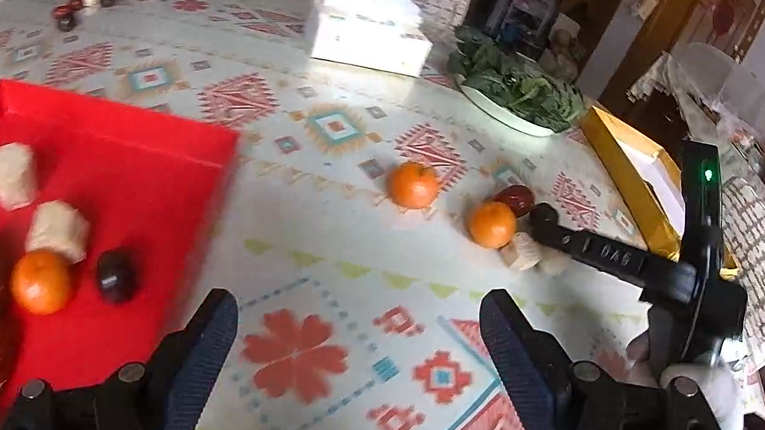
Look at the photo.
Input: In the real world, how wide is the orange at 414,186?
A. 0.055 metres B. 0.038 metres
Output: B. 0.038 metres
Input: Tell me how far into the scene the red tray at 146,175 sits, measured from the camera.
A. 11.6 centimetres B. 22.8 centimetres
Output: B. 22.8 centimetres
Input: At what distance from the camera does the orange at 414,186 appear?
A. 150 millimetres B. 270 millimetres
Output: B. 270 millimetres
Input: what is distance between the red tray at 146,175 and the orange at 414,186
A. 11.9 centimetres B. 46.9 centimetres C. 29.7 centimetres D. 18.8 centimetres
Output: D. 18.8 centimetres
